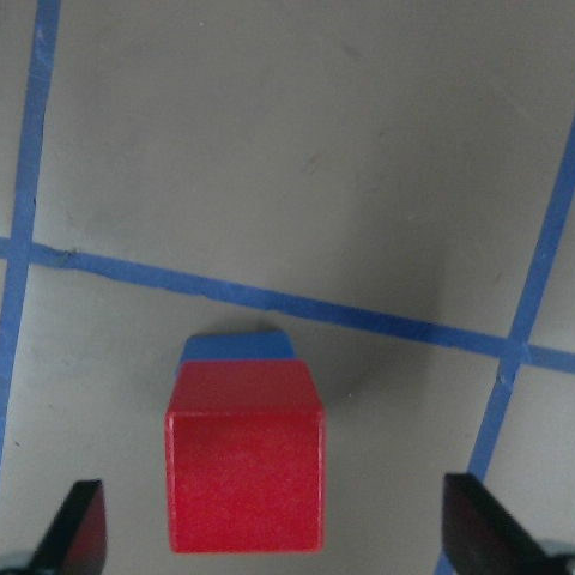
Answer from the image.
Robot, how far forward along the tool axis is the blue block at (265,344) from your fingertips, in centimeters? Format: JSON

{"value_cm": 8.6}

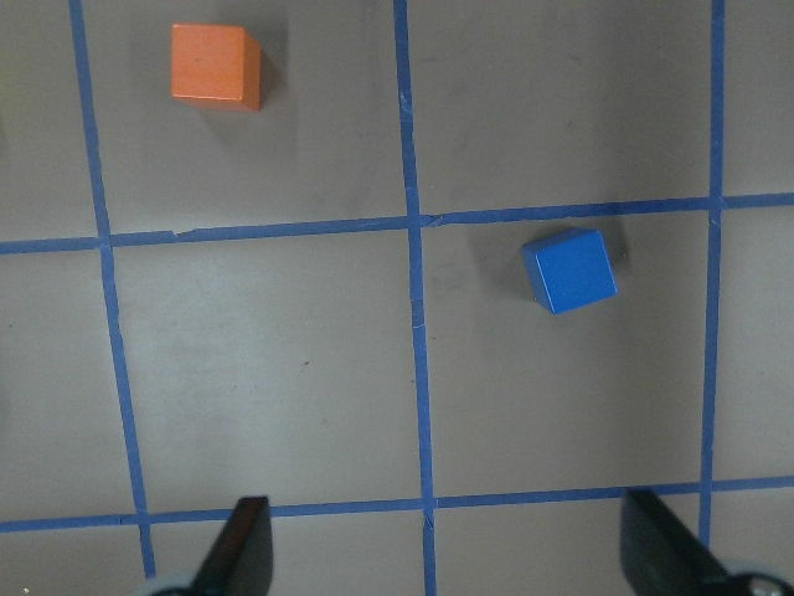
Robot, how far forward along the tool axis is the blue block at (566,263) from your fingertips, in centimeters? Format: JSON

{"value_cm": 25.6}

